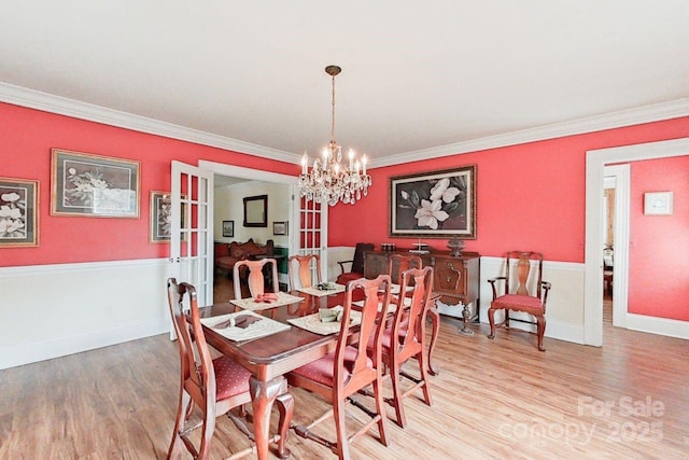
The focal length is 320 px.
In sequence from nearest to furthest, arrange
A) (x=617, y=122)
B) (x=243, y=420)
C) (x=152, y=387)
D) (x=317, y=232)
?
(x=243, y=420) → (x=152, y=387) → (x=617, y=122) → (x=317, y=232)

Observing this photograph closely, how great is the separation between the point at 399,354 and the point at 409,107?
225 centimetres

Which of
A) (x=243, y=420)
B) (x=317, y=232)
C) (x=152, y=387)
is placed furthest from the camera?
(x=317, y=232)

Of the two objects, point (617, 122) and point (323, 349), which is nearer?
point (323, 349)

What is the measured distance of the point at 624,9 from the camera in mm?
1683

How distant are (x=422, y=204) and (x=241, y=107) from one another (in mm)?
2834

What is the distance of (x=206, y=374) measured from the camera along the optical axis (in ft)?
4.77

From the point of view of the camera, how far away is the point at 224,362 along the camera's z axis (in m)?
1.85

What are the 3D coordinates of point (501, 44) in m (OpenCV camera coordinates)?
(1.00, -1.18, 2.02)

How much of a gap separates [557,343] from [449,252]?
60.8 inches

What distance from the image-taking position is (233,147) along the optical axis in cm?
430

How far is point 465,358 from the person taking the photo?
120 inches

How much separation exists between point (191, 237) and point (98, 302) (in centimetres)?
108

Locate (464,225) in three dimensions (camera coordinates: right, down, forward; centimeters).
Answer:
(164, -6, 433)

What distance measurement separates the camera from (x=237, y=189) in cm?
791

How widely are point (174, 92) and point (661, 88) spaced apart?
4.11m

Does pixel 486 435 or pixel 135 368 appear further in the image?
pixel 135 368

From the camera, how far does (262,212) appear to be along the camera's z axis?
23.6 ft

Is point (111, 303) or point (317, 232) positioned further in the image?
point (317, 232)

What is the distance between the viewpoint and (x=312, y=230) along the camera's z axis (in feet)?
17.4

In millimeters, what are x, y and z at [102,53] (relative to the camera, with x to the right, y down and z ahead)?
(-1646, -1203, 2154)

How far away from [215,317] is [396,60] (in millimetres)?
2112

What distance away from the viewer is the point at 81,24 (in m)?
1.85
